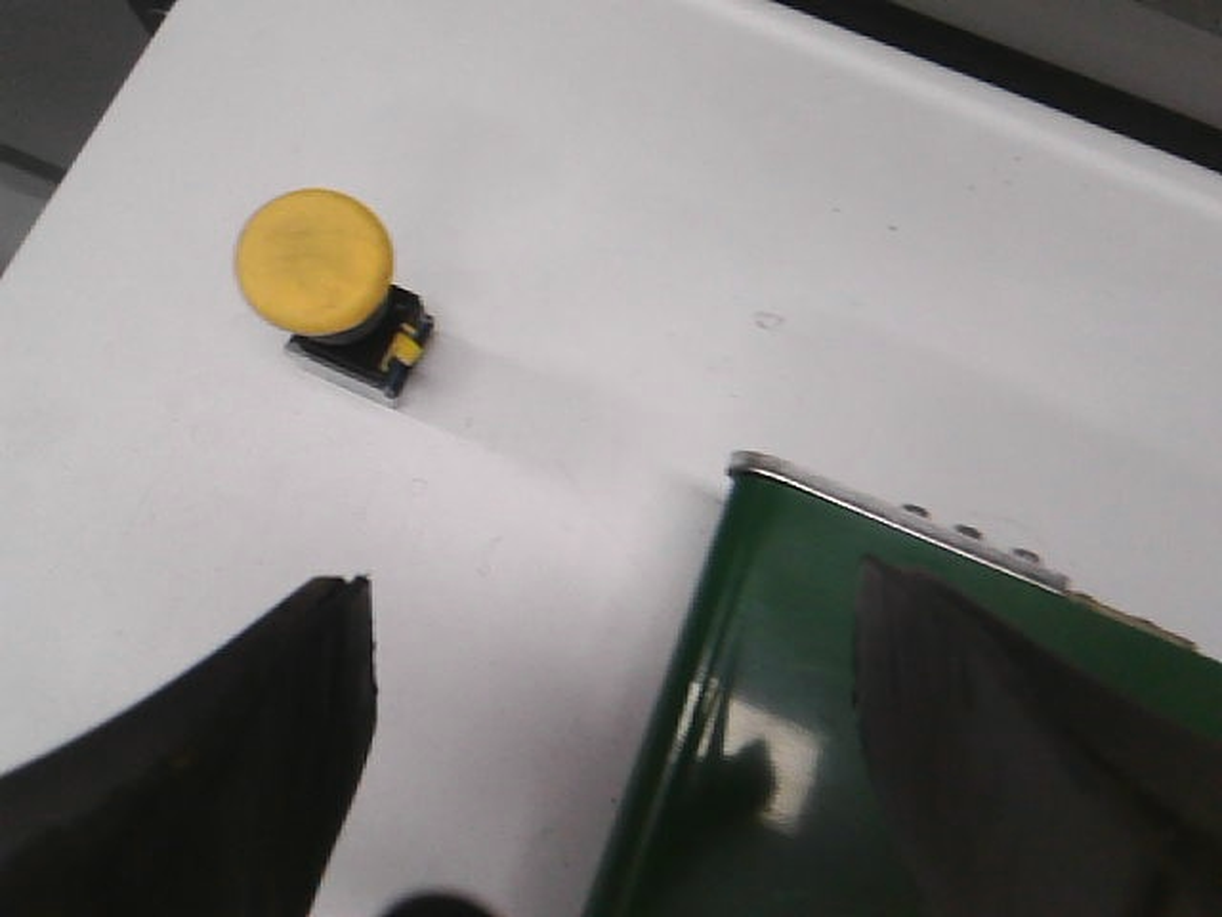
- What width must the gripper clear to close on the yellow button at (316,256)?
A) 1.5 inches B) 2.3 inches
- A
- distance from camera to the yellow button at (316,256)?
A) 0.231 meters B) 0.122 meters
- A
